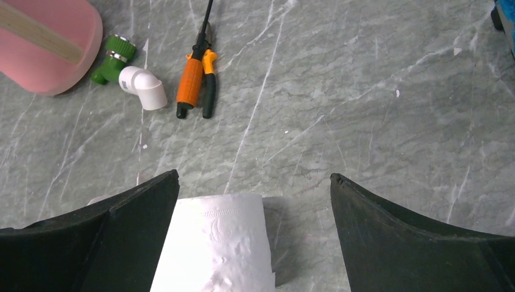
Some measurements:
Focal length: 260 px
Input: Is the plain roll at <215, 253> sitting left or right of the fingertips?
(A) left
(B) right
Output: A
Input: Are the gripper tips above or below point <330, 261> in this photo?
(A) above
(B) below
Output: A
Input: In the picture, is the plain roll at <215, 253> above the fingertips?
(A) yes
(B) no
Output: B
